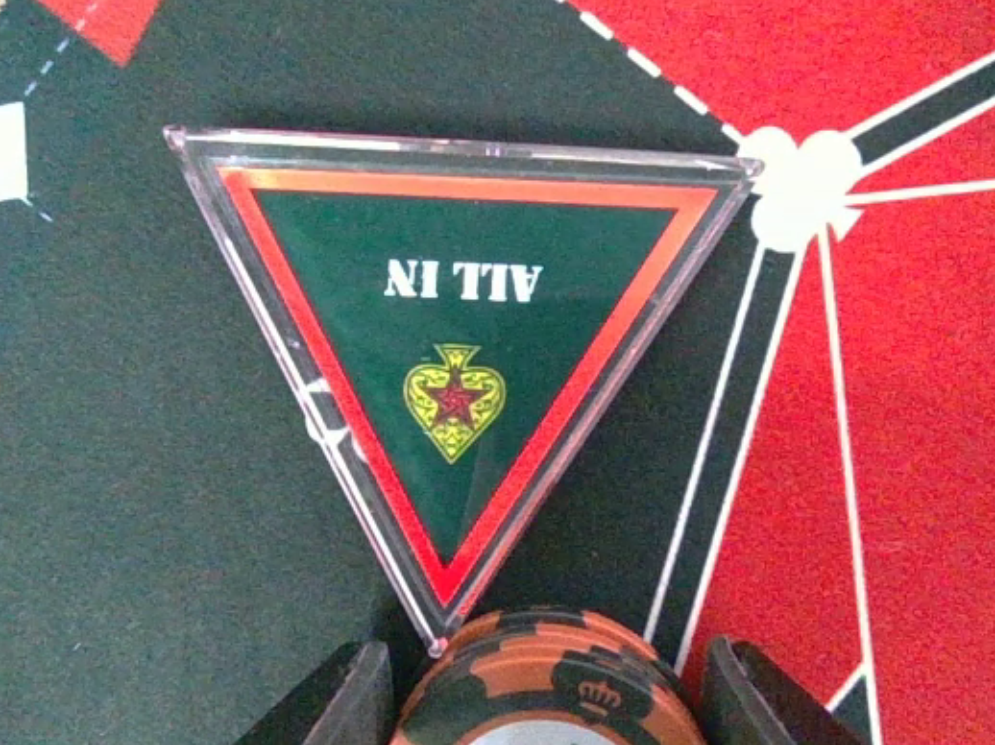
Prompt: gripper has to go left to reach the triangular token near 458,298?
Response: Yes

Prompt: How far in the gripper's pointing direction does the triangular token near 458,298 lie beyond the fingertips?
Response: 1.8 cm

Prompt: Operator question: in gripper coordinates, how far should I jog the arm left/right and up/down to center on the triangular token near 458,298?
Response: 1.1 cm left, 4.5 cm up

